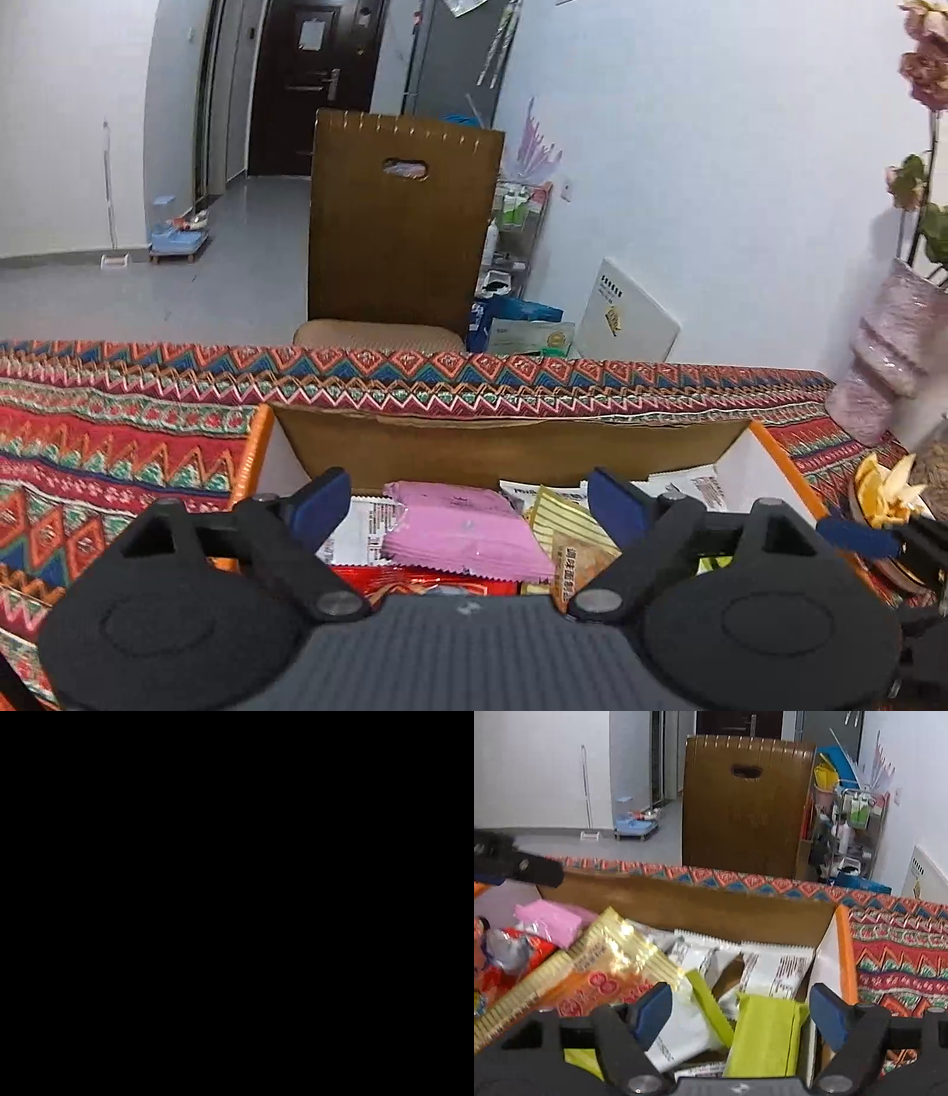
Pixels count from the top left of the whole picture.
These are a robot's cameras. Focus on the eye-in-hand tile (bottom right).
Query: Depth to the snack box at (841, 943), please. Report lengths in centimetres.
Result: 20.2cm
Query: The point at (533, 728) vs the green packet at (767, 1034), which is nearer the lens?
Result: the green packet at (767, 1034)
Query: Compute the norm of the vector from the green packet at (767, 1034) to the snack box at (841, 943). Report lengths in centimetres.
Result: 7.8cm
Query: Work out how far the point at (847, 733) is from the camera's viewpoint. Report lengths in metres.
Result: 2.252m
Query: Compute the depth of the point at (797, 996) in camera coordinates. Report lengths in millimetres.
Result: 230mm
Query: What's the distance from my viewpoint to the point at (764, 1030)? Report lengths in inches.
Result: 7.0in
